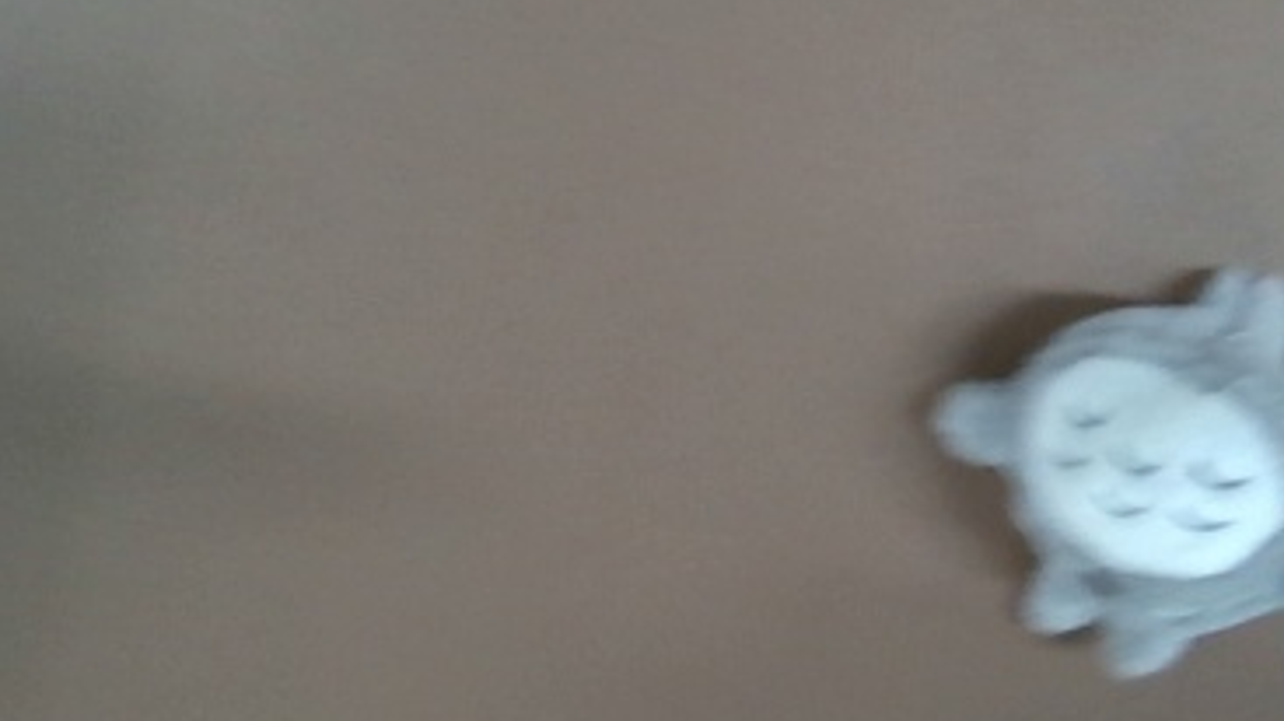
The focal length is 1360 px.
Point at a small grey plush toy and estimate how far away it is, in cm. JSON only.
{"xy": [1170, 456], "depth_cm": 34.2}
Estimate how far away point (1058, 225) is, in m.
0.395
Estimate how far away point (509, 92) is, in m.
0.372
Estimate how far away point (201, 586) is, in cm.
38.3
